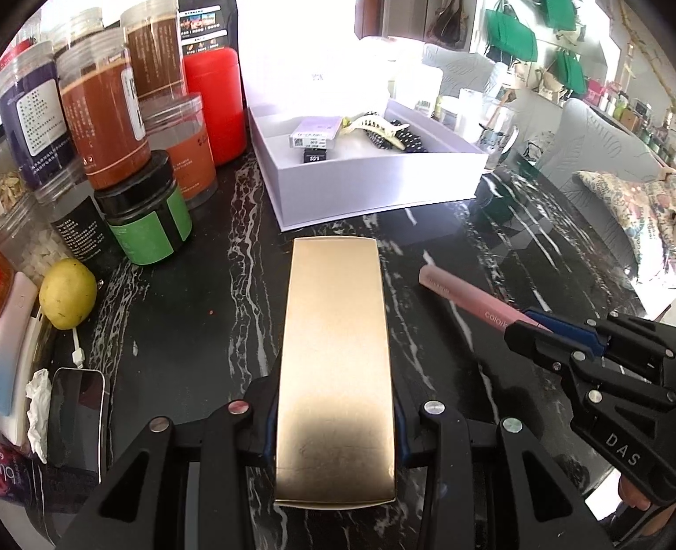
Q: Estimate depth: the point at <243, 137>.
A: 301 millimeters
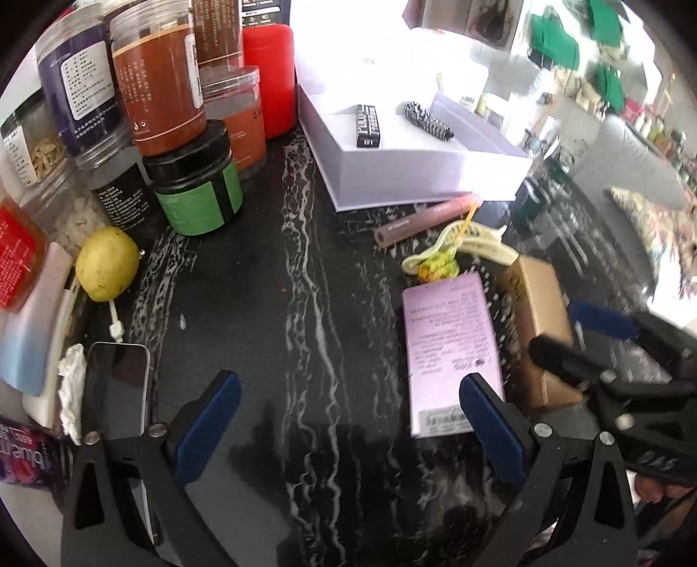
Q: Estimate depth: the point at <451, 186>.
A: 225 millimeters
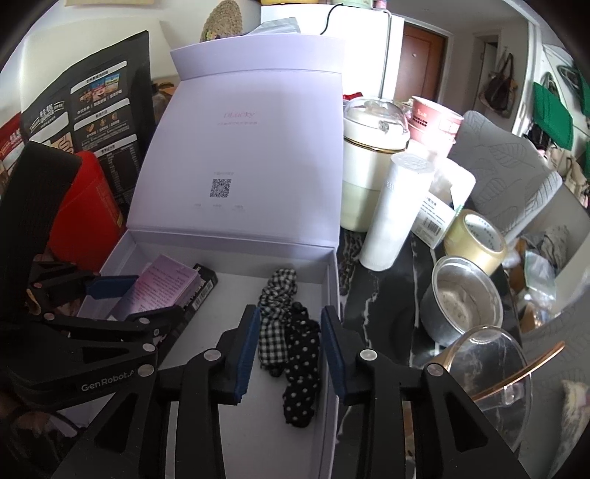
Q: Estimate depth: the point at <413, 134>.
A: 260 millimeters
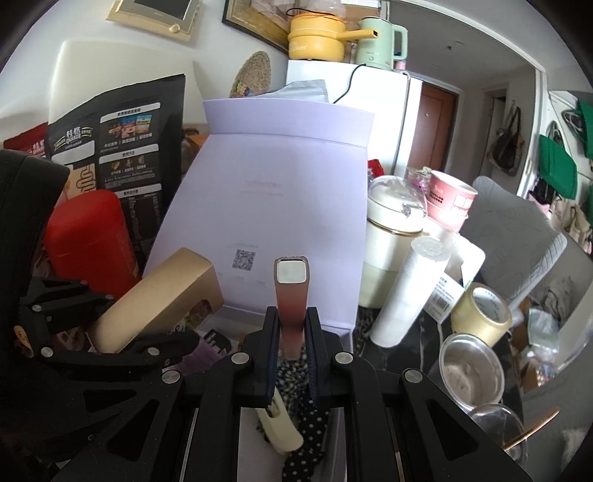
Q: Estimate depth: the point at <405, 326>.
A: 220 millimeters
